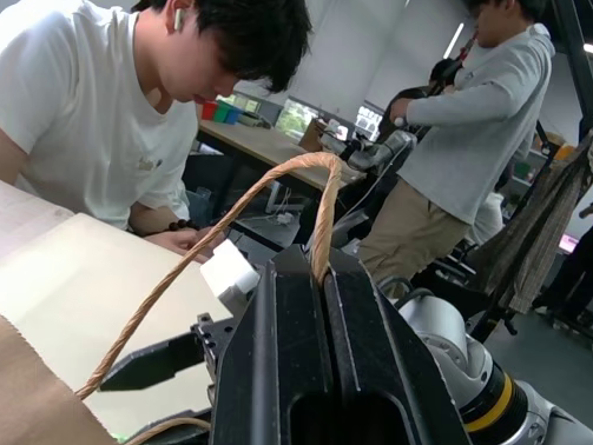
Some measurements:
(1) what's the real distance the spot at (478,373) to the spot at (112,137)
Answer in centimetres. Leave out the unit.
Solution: 65.3
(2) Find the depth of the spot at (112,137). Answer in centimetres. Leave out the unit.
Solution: 74.1
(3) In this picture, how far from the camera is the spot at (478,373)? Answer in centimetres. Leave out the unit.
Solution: 29.0
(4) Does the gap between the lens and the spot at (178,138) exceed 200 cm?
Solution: nope
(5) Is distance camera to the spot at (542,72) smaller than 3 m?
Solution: yep
